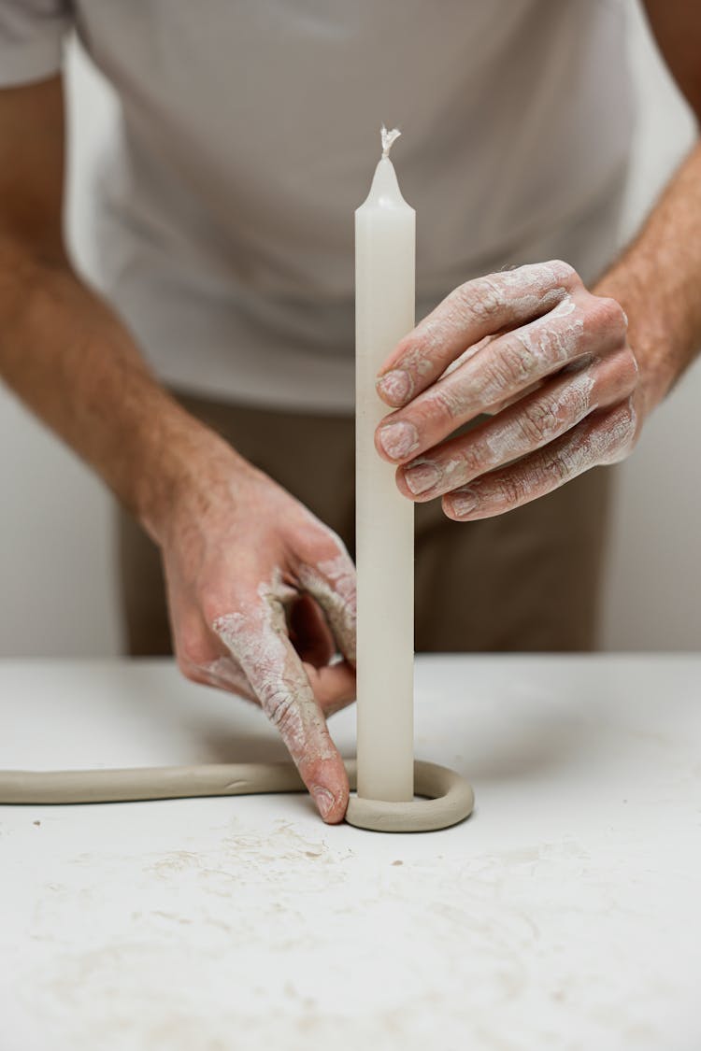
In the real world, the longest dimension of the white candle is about 25.9 cm.
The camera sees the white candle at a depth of 67.5 cm.
